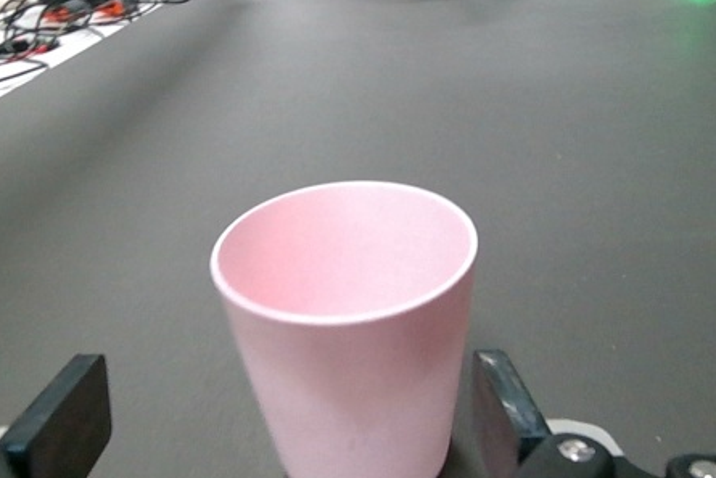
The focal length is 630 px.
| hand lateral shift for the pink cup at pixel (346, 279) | Right: 14mm. |
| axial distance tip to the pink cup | 53mm. |
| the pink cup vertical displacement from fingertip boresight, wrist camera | Up: 17mm. |
